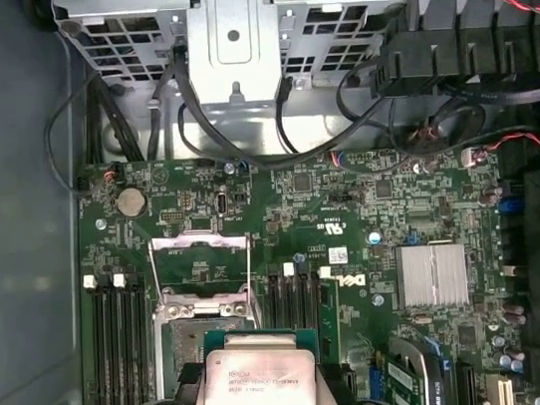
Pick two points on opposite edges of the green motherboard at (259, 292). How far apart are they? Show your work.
True span: about 30.1 cm
Edges: (81, 295), (506, 288)
Span in the image = sqrt((506 - 81)^2 + (295 - 288)^2) = 425 px
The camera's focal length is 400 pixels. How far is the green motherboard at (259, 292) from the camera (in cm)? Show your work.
Depth = focal length * true span / span in the image = 400 * 30.1 / 425 = 28.3 cm
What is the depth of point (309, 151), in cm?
27.8
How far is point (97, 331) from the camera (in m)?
0.28
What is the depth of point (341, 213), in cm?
28.2
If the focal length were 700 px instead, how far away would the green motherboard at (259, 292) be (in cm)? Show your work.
Depth = focal length * true span / span in the image = 700 * 30.1 / 425 = 49.6 cm
